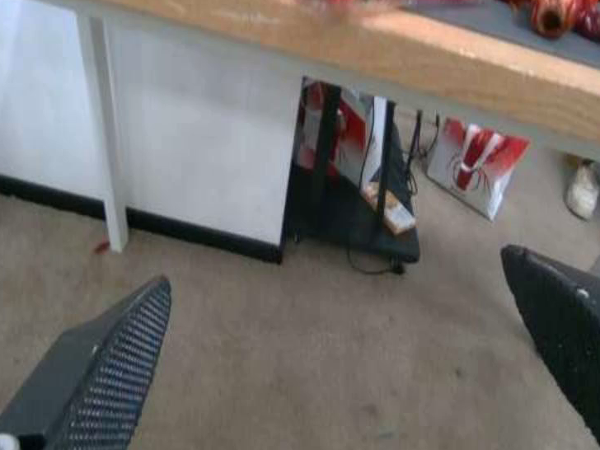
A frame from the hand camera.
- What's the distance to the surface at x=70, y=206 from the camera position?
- roughly 111.3cm
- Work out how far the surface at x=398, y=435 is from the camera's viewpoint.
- roughly 89.2cm
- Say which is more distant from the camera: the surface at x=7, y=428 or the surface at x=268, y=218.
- the surface at x=268, y=218
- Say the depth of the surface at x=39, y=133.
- roughly 102.3cm
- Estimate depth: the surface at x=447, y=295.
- roughly 122.5cm
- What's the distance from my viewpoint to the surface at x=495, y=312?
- roughly 121.6cm
